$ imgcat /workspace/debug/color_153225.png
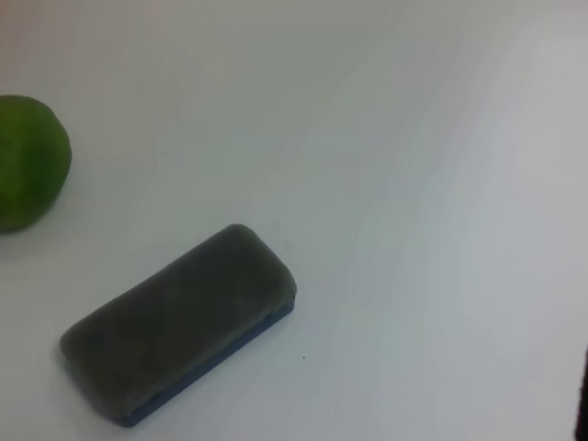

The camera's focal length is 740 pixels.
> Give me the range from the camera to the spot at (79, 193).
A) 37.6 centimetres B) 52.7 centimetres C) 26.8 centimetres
A
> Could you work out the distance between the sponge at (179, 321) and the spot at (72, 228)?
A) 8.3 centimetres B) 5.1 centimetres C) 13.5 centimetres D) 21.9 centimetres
A
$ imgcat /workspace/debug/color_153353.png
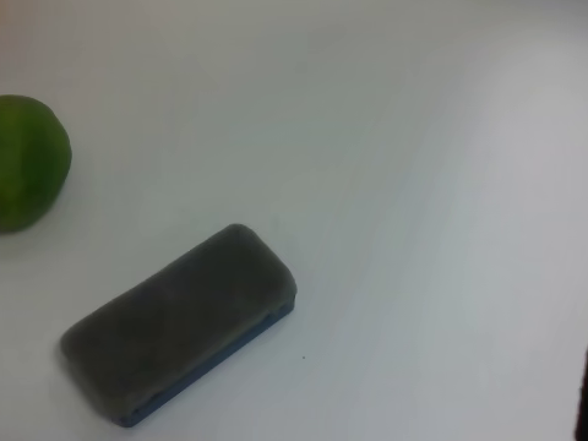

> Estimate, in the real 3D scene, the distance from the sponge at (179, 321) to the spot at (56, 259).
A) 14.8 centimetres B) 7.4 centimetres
B
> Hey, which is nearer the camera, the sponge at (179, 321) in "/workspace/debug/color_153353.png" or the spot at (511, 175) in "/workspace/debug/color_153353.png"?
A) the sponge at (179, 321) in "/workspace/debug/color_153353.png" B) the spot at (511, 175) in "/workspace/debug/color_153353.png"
A
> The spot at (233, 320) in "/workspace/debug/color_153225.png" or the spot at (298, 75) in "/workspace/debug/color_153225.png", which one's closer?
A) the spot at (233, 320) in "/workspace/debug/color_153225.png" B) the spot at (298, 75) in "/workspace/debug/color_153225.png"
A
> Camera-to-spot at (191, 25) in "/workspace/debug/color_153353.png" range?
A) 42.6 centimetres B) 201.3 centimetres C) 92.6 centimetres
A
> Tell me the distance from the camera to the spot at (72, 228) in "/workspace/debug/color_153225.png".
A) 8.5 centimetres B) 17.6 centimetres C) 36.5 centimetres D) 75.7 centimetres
C
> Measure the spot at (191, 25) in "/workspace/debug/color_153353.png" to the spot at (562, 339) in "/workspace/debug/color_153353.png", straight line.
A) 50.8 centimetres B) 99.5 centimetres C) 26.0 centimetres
C
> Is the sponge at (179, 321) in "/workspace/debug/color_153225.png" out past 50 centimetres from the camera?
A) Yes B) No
B
